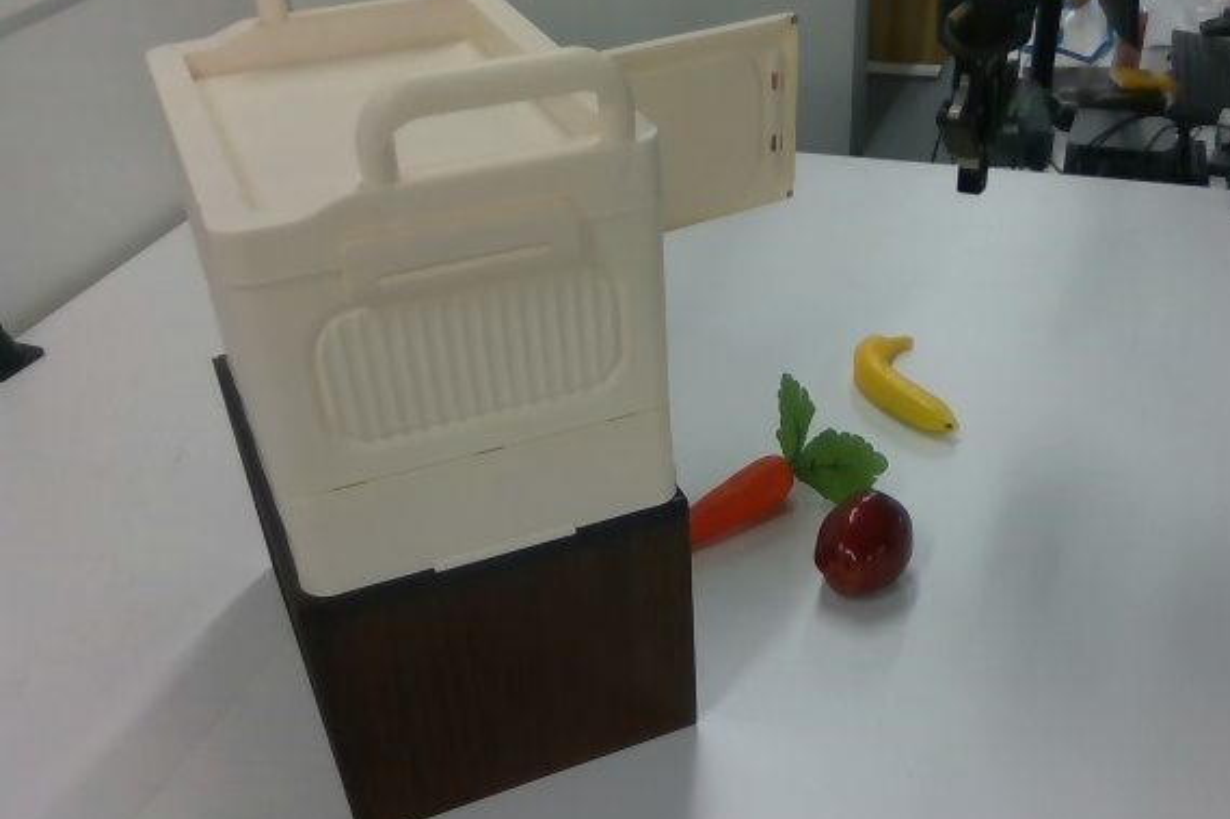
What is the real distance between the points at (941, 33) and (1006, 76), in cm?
7.0
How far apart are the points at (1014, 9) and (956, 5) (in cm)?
4.4
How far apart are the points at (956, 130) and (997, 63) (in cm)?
6.6
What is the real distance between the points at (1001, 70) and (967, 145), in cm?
6.5
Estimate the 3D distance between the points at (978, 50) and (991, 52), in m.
0.010
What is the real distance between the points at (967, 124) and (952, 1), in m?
0.092
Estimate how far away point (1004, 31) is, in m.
1.010
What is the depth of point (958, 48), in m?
1.026
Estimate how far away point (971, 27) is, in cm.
101.0
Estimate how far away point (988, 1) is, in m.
0.994
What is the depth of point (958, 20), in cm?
101.4
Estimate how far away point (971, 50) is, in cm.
102.1
